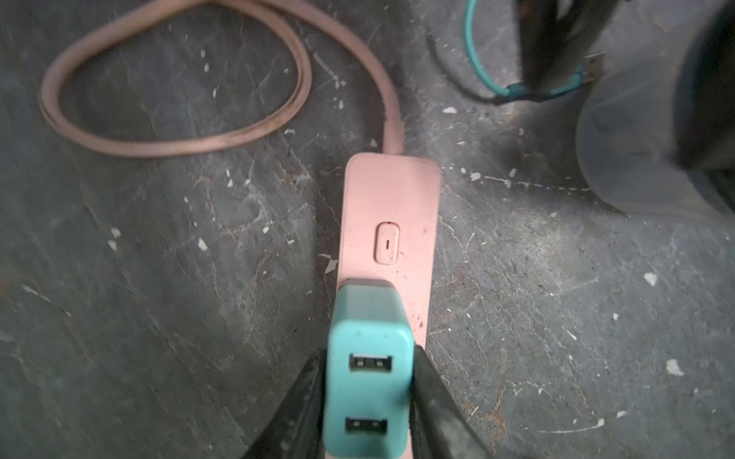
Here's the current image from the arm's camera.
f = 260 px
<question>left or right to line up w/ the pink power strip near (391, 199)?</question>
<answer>right</answer>
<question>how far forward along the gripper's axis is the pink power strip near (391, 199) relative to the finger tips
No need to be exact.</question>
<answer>0.04 m</answer>
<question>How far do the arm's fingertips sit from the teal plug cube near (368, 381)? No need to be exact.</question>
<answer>0.02 m</answer>
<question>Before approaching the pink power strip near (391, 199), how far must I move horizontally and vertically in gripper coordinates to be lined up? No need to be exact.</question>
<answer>0.01 m right; 0.04 m up</answer>
